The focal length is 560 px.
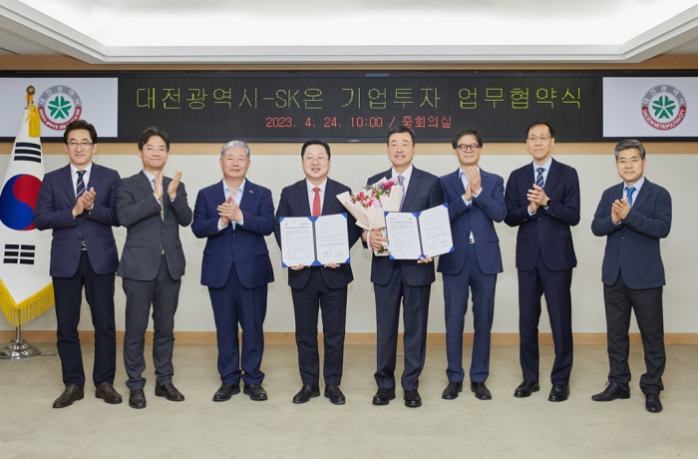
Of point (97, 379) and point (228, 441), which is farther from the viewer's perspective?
point (97, 379)

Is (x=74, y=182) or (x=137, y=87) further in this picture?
(x=137, y=87)

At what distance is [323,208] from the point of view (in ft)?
12.4

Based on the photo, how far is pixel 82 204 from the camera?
11.8 ft

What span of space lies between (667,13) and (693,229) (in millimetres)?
2132

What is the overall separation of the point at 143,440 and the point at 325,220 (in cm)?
168

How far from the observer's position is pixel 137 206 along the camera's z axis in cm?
362

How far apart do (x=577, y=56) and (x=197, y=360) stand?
4.51 meters

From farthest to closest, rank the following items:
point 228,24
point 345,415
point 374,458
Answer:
1. point 228,24
2. point 345,415
3. point 374,458

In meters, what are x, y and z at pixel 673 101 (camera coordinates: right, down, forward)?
(3.21, -1.27, 5.53)

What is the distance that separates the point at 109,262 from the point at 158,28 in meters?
2.78

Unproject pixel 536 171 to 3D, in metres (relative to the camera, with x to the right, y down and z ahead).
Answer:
(1.34, -0.41, 3.98)

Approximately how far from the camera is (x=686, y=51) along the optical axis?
5418mm

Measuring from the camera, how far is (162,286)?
3.80 metres

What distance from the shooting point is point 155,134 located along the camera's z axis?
12.3ft

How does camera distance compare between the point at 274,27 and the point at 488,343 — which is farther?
the point at 274,27

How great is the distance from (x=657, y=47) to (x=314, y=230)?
11.7ft

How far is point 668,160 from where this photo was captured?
562 centimetres

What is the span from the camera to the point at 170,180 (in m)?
3.89

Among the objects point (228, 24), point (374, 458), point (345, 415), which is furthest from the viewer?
point (228, 24)

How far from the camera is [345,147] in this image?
5.60 metres

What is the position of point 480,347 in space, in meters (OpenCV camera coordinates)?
(0.92, 0.83, 3.94)

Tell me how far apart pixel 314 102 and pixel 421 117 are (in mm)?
1062
